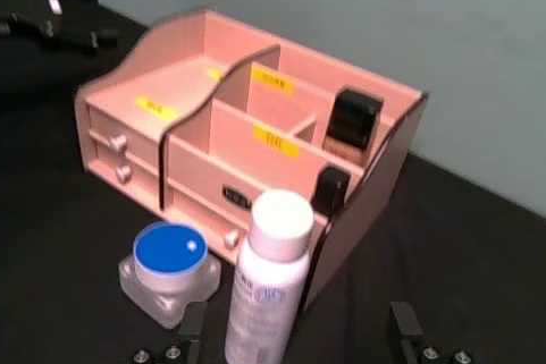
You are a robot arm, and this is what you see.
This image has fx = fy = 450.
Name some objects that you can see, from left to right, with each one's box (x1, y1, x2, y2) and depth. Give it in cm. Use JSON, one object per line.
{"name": "pink desktop organizer", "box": [75, 10, 427, 306], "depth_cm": 41.0}
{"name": "clear jar with blue lid", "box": [119, 222, 221, 329], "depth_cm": 31.7}

